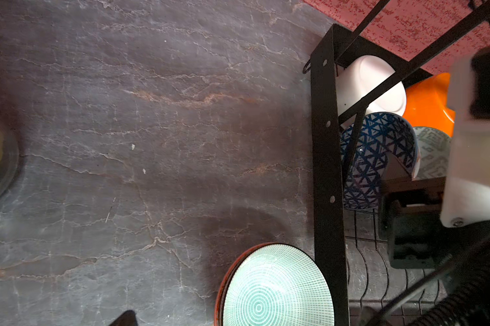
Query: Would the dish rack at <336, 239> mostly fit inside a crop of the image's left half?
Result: no
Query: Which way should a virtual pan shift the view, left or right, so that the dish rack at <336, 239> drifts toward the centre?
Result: right
